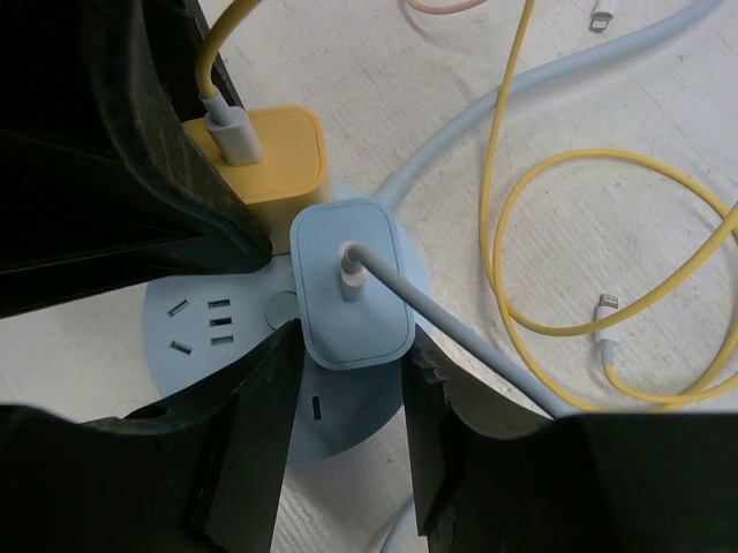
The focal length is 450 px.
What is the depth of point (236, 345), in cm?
15.2
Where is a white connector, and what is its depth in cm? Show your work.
Pixel: (228, 126)
Edge pixels: (212, 138), (249, 119)
Size in pixels = √((249 − 212)² + (138 − 119)²) = 42 px
Real size ≈ 1.0 cm
Distance = focal length × real size / size in pixels = 450 × 1.0 / 42 = 10.7 cm
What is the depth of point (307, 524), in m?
0.167
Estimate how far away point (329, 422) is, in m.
0.144
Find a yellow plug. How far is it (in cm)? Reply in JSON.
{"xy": [291, 181], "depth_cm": 11.7}
